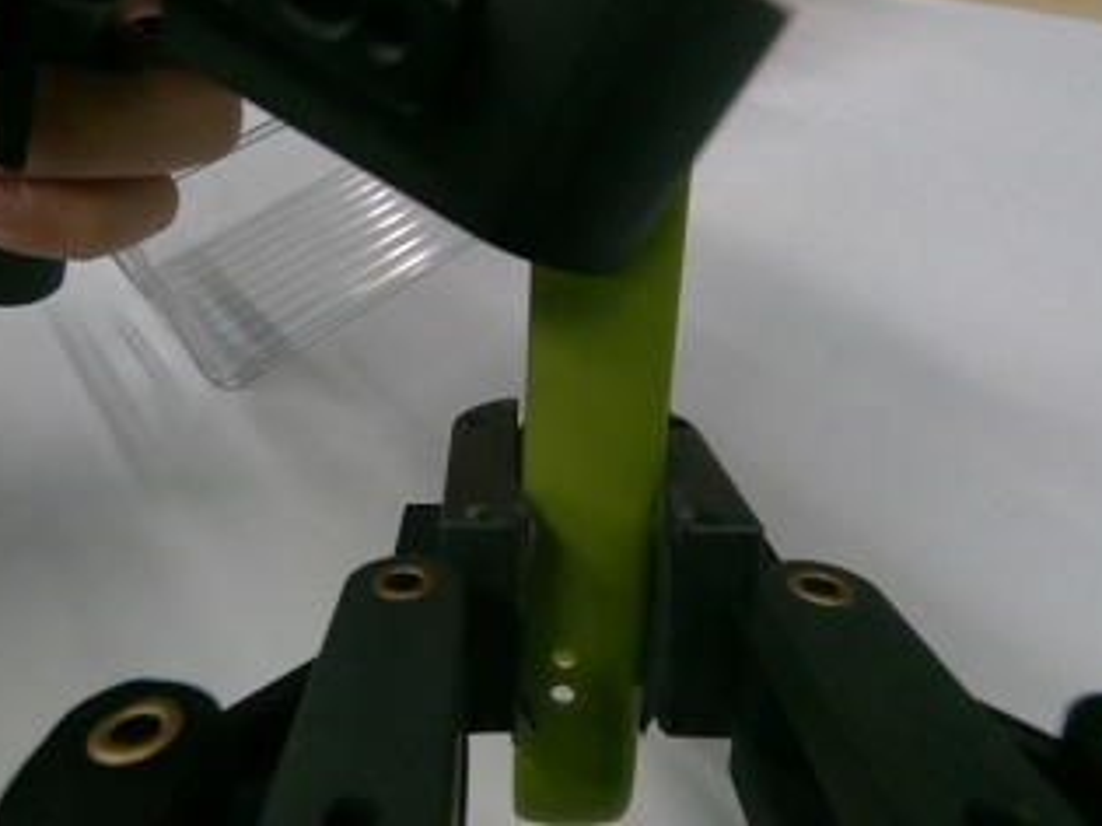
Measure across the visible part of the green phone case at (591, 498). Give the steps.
Physical span ≈ 1.5 cm
Opposite edges: (523, 492), (659, 504)
Span in pixels = √((659 - 523)² + (504 - 492)²) = 137 px
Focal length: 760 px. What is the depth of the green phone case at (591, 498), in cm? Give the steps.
Distance = focal length · physical span / span in pixels = 760 · 1.5 / 137 = 8.3 cm
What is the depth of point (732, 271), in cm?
24.7
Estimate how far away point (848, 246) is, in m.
0.245
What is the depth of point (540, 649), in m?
0.086
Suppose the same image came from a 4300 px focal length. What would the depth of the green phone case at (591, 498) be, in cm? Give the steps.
Distance = focal length · physical span / span in pixels = 4300 · 1.5 / 137 = 47.1 cm
